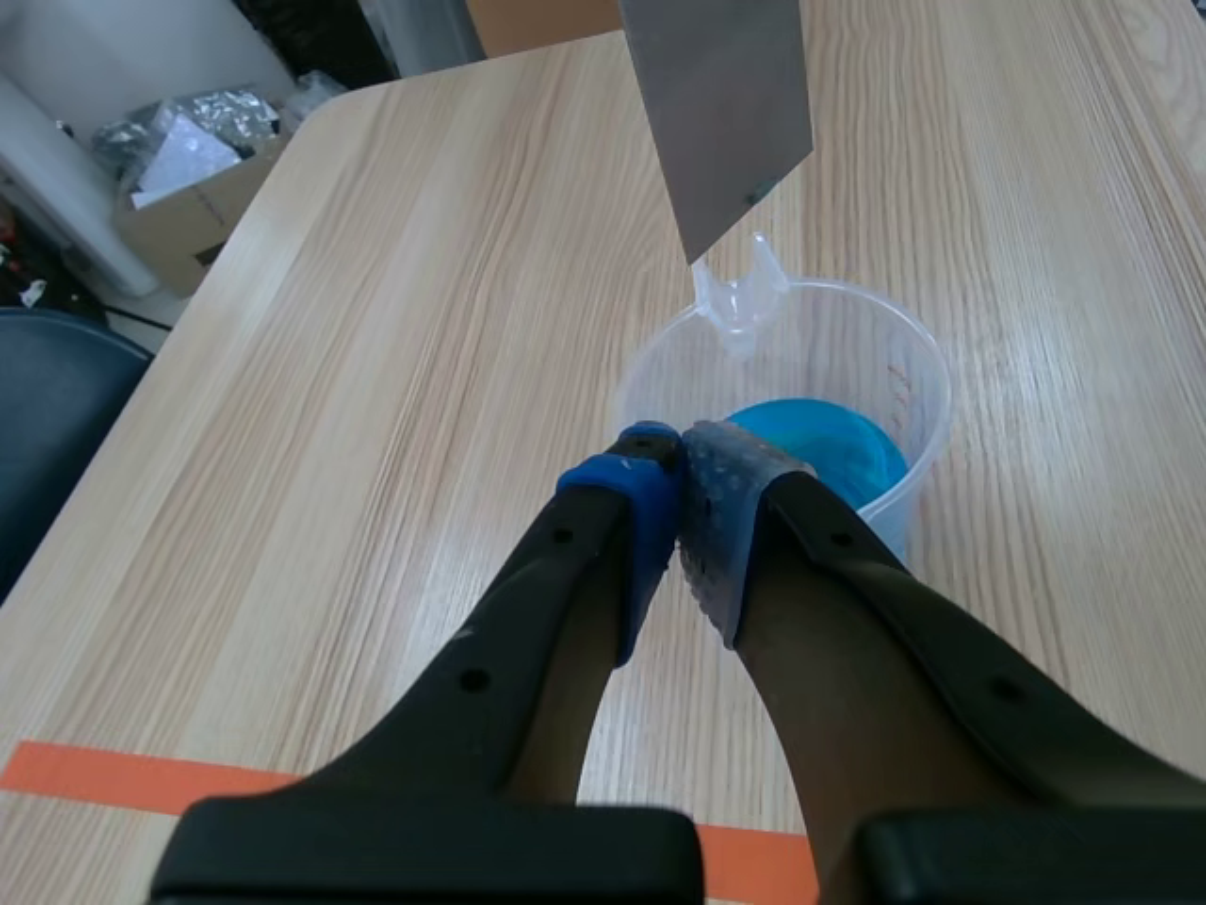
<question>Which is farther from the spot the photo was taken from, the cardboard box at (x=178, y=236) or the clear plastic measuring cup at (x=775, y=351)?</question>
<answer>the cardboard box</answer>
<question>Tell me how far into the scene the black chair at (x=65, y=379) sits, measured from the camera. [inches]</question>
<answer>about 18 inches</answer>
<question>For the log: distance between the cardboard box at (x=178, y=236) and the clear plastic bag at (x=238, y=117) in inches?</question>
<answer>about 15 inches</answer>
